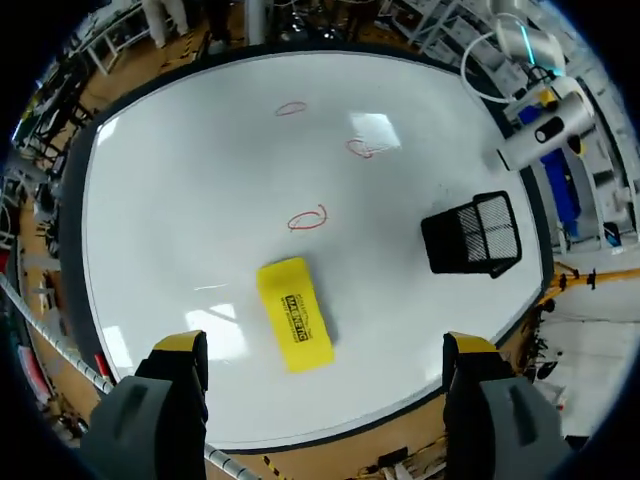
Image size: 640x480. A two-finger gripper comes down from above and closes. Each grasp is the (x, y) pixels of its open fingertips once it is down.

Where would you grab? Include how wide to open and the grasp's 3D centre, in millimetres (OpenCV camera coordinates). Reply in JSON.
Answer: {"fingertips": [[262, 324], [327, 304]], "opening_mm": 70, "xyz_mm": [-30, 71, 203]}

